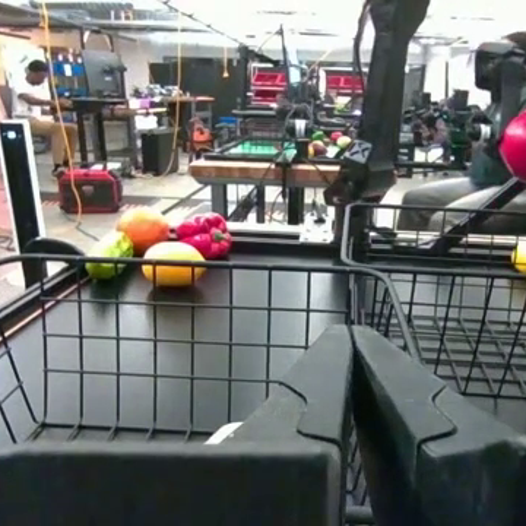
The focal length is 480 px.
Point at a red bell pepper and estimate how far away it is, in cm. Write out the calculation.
Position in the image: (199, 224)
Edge pixels: (176, 230), (223, 220)
Apparent size = sqrt((223 - 176)**2 + (230 - 220)**2) = 48 px
Physical size ~ 7.6 cm
Distance from the camera = focal length * physical size / apparent size = 480 * 7.6 / 48 = 76.0 cm
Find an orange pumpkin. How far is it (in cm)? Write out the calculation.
Position in the image: (143, 225)
Edge pixels: (128, 235), (164, 216)
Apparent size = sqrt((164 - 128)**2 + (235 - 216)**2) = 41 px
Physical size ~ 6.2 cm
Distance from the camera = focal length * physical size / apparent size = 480 * 6.2 / 41 = 72.6 cm
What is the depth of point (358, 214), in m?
0.73
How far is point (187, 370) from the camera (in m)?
0.43
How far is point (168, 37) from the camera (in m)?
4.53
